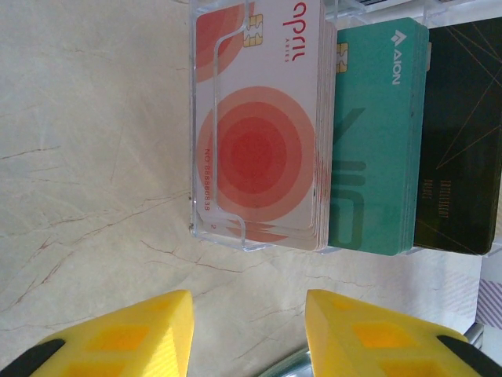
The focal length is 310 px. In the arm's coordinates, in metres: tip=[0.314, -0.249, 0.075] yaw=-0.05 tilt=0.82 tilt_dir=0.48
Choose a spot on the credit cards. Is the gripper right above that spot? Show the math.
Credit cards: at (376, 141)
Going straight down, the gripper lands at: (160, 263)
Error right in the image ≈ 0.056 m
Error up in the image ≈ 0.051 m
Image right, in the arm's axes = (cos(yaw), sin(yaw)) = (cos(-0.05), sin(-0.05)) = (0.999, -0.050)
Image up, in the arm's axes = (-sin(yaw), cos(yaw)) = (0.050, 0.999)
Move = error right × image right + error up × image up = 0.056 × (0.999, -0.050) + 0.051 × (0.050, 0.999) = (0.058, 0.048) m
Target = tip + move = (0.314, -0.249) + (0.058, 0.048) = (0.372, -0.201) m
Length of the move = √(0.058² + 0.048²) = 0.075 m
Lined up (within 0.02 m)? 0.075 ≥ 0.02, so no
